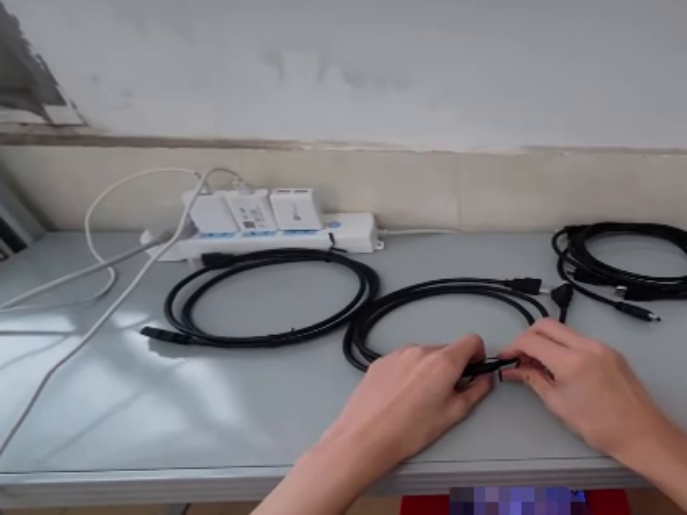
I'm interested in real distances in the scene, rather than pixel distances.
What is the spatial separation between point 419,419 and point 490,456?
0.184 feet

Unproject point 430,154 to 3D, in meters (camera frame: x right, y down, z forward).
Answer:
(0.096, -0.149, 0.593)

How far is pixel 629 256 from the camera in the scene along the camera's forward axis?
51.3 cm

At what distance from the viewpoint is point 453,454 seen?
12.48 inches

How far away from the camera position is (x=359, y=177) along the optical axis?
629 millimetres

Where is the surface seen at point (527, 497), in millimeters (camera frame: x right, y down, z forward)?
(197, 361, 523)

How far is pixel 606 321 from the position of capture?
0.418 m

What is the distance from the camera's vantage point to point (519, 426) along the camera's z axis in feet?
1.047

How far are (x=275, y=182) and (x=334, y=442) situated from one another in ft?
1.402

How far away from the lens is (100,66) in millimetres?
629

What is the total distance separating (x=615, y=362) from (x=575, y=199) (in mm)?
328

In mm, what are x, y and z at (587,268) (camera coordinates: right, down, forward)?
(237, 9, 480)

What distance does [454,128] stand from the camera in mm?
597

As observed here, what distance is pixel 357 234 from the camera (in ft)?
1.964

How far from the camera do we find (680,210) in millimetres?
528
